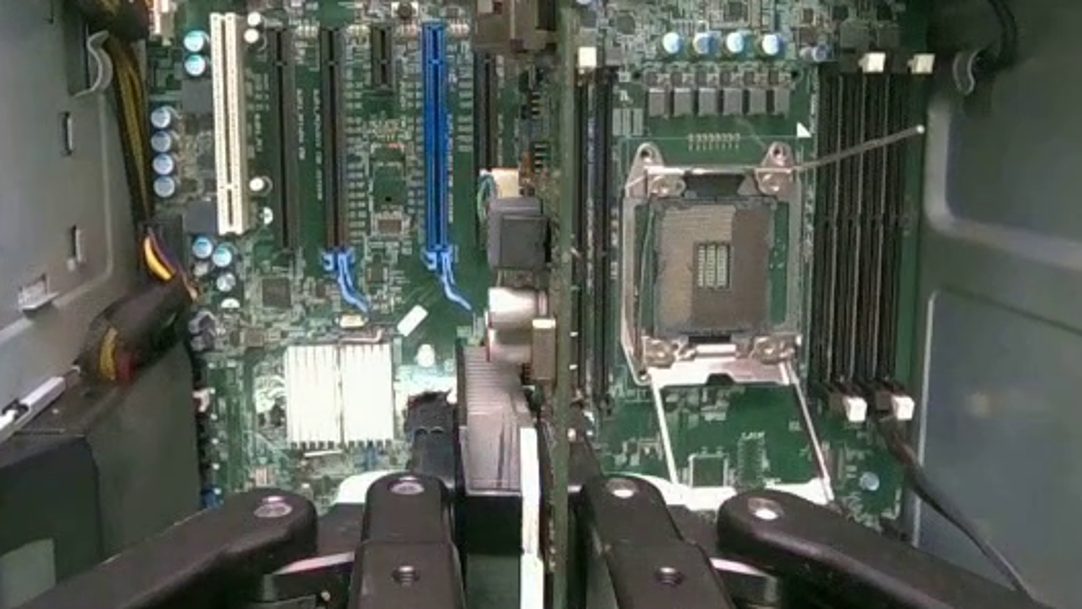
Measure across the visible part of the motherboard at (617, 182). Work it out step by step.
Actual span ≈ 31.7 cm
Edge pixels: (154, 167), (918, 193)
Apparent span = √((918 - 154)² + (193 - 167)²) = 764 px
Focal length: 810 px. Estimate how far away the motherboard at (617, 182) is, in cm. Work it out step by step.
Depth = focal length × actual span / apparent span = 810 × 31.7 / 764 = 33.6 cm
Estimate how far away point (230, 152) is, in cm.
31.5
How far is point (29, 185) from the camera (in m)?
0.240
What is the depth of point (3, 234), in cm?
22.3
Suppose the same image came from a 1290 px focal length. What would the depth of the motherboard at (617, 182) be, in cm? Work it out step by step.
Depth = focal length × actual span / apparent span = 1290 × 31.7 / 764 = 53.5 cm
